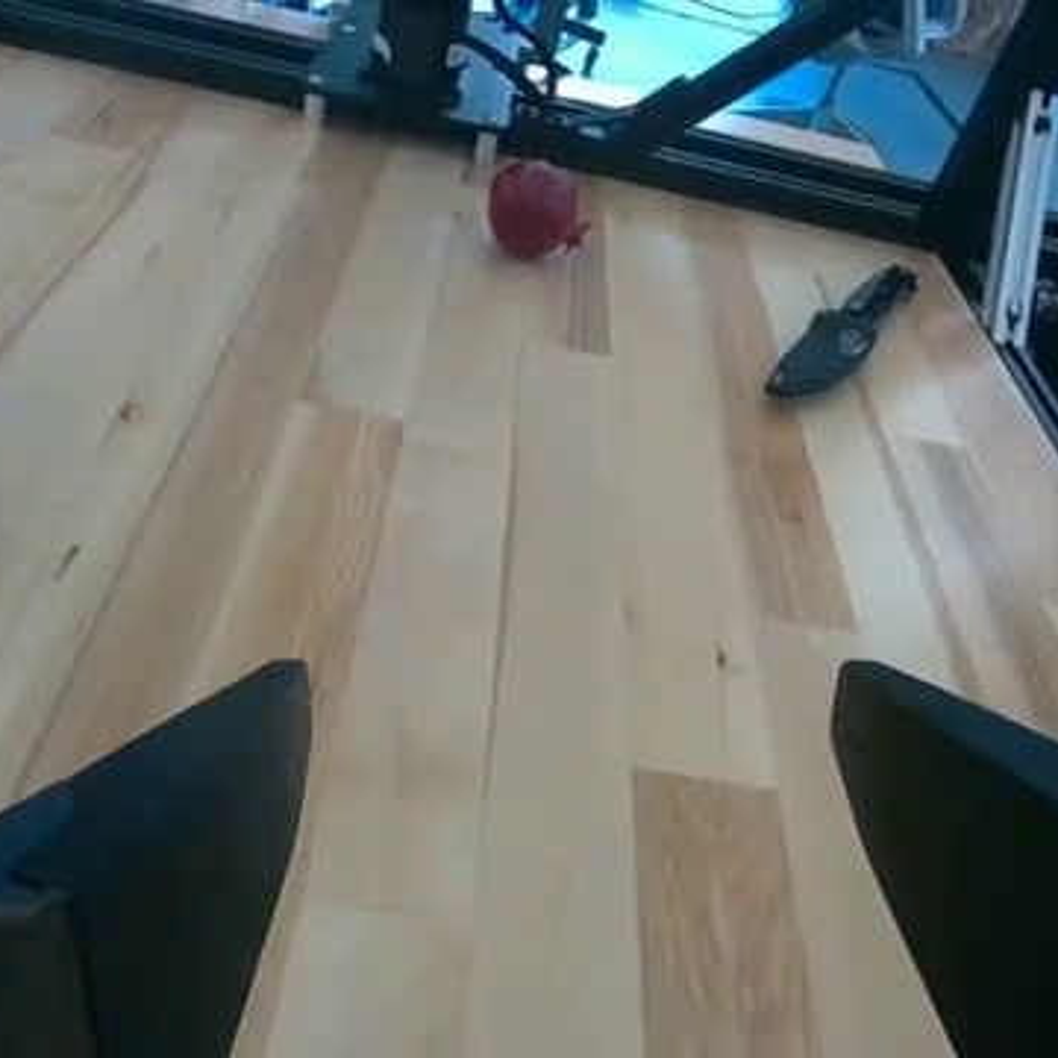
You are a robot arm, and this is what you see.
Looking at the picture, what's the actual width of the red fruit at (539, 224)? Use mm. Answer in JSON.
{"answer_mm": 46}

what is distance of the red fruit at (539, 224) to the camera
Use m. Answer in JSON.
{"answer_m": 0.490}

